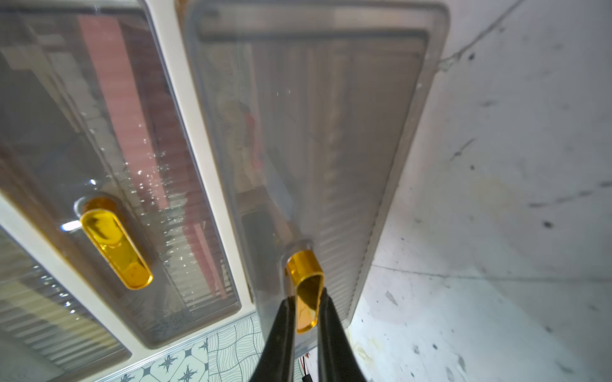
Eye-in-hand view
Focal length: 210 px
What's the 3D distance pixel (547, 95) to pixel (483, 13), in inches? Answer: About 1.1 inches.
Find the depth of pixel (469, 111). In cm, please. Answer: About 7.0 centimetres.
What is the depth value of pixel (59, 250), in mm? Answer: About 104 millimetres.
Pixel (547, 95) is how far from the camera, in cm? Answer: About 5.3 centimetres.
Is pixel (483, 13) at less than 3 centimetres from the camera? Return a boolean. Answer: False
